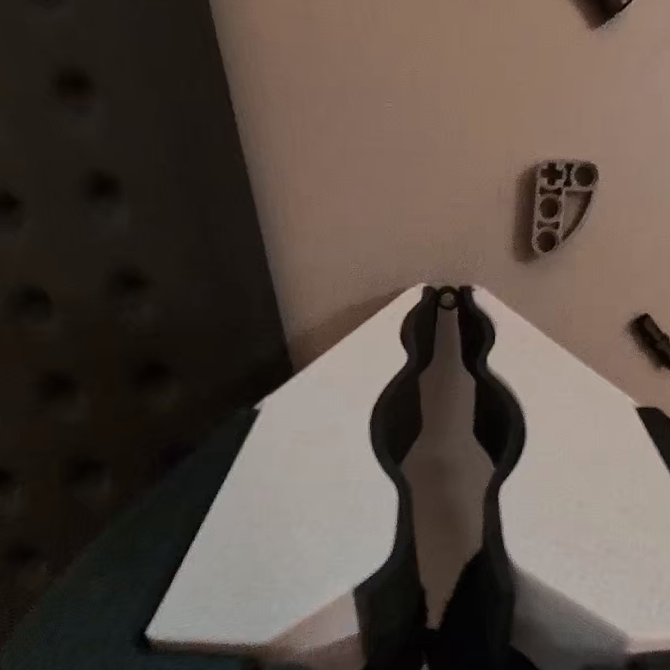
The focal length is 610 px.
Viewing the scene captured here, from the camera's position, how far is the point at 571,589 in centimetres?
6.3

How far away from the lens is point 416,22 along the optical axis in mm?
148

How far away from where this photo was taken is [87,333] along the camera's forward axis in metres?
0.158

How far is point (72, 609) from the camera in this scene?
7.3 centimetres

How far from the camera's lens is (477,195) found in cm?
15.3

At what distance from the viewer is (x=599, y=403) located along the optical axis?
0.089m
